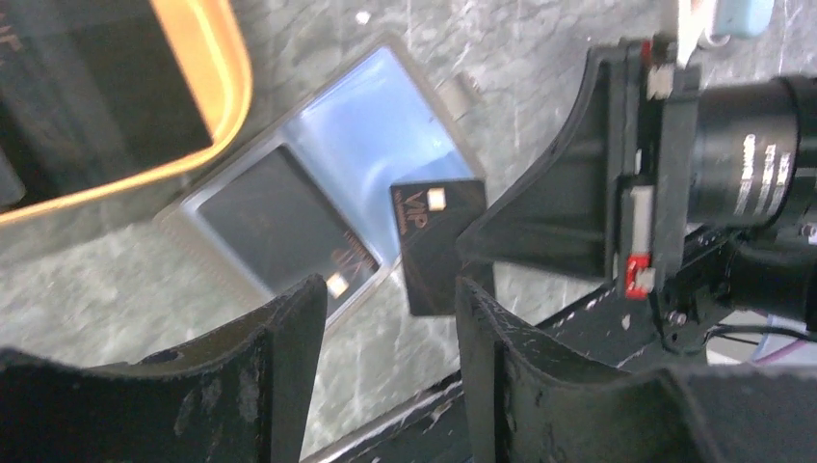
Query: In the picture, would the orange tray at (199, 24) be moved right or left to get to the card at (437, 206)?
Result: Right
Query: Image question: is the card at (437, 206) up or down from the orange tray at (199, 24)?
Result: Down
